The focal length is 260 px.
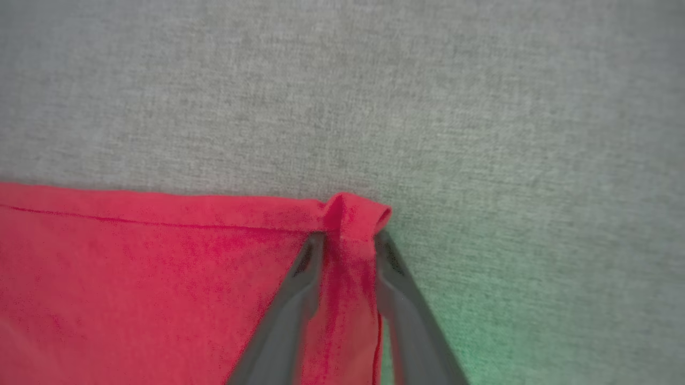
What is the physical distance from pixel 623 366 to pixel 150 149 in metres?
0.166

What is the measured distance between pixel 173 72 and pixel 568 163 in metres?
0.126

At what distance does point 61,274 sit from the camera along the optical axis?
0.082 metres

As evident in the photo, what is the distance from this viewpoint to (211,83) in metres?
0.084

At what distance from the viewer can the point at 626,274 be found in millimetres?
74

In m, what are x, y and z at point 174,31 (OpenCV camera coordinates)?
(-0.056, -0.054, 0.085)

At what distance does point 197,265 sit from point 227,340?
2.4 centimetres

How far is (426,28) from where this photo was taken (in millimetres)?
78

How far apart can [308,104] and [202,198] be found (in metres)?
0.043

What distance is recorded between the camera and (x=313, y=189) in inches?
3.15

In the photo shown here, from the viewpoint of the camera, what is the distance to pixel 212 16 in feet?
0.276

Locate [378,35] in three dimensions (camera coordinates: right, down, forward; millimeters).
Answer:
(11, -47, 79)

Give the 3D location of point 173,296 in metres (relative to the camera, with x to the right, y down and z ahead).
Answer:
(-0.051, 0.032, 0.079)

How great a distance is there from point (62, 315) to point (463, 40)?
15.4 centimetres

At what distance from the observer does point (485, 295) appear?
78 mm

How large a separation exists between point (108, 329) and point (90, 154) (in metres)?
0.059

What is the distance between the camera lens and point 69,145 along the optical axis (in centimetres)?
8.9

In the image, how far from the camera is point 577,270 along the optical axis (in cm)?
7.5
